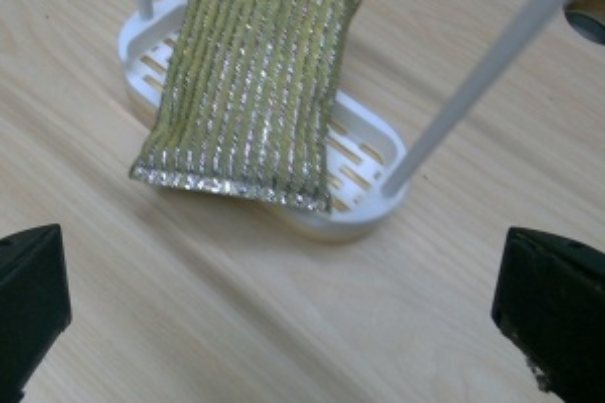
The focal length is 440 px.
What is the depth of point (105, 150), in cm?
23.0
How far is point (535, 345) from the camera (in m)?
0.079
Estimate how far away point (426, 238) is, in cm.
21.9
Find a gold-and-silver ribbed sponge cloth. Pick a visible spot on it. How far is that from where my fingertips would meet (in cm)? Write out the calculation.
Where the fingertips would meet: at (273, 236), depth ≈ 11.2 cm
Gold-and-silver ribbed sponge cloth: at (234, 144), depth ≈ 19.5 cm
Ahead = object depth − fingertip depth = 19.5 − 11.2 = 8.3 cm
Right of the fingertips ≈ -1.1 cm
Down from the fingertips ≈ -3.6 cm
Straight-line distance = √(ahead² + right² + down²) = √(8.3² + (-1.1)² + (-3.6)²) = 9.1 cm
